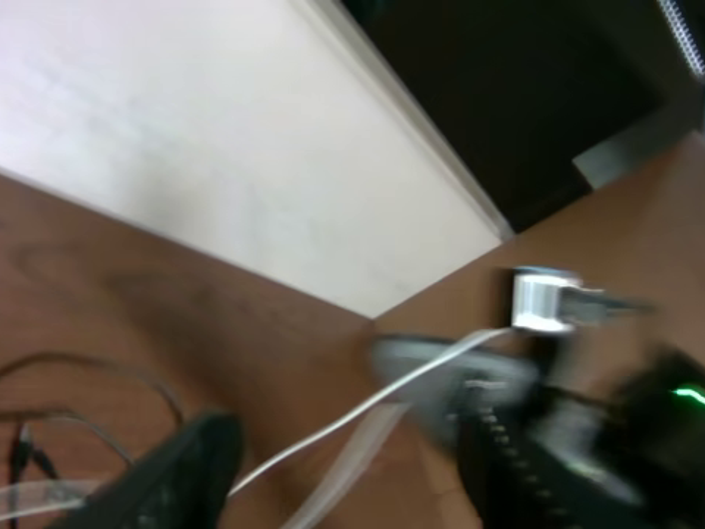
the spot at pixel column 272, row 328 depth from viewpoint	79.6 centimetres
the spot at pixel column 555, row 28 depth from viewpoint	79.1 centimetres
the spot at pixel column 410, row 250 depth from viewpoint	94.2 centimetres
